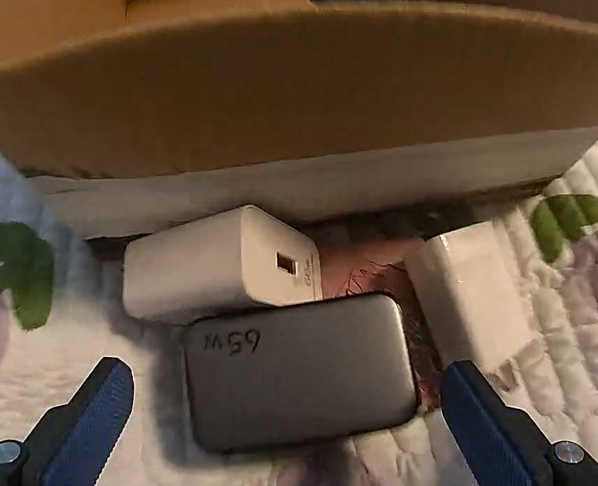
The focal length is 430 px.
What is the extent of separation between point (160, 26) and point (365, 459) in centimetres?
14.1

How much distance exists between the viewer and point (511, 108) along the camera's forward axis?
11.3 centimetres

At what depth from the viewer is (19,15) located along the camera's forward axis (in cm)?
9.7

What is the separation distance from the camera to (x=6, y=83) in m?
0.070

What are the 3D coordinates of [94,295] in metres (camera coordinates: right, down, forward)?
(-0.077, 0.020, 0.150)

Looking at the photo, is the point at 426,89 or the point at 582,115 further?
the point at 582,115

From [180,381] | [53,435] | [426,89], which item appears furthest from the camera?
[180,381]

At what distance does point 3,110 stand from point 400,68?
3.56 inches

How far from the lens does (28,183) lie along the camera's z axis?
0.103 meters

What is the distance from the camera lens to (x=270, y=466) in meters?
0.131

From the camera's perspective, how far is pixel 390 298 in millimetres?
127

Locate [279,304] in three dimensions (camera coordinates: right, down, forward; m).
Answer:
(-0.006, 0.018, 0.124)

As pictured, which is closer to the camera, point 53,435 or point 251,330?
point 53,435

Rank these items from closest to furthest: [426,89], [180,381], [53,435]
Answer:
[53,435], [426,89], [180,381]

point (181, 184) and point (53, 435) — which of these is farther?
point (181, 184)

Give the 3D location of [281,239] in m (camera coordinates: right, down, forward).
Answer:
(-0.006, -0.001, 0.133)

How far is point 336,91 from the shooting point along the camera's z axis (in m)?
0.094

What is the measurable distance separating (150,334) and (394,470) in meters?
0.100

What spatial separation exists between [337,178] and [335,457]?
93 millimetres

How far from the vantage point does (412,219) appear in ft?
0.602

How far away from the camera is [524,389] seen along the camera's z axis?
0.491 ft

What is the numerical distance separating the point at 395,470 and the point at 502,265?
0.282ft
